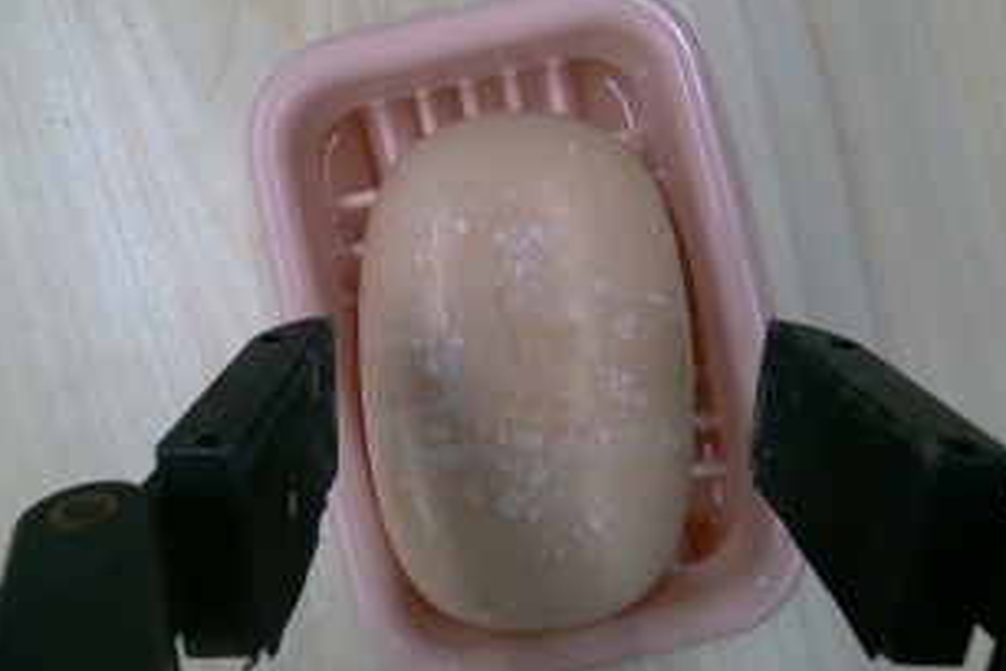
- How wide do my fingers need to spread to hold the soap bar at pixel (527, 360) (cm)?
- I'd say 5.7 cm.
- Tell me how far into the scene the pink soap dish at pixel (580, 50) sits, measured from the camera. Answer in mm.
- Its depth is about 132 mm.
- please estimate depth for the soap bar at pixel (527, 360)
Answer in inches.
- I'd estimate 4.7 in.
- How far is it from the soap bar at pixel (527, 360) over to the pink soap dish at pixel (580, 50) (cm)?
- I get 5.9 cm.
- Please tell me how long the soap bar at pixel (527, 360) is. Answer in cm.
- My estimate is 9.0 cm.
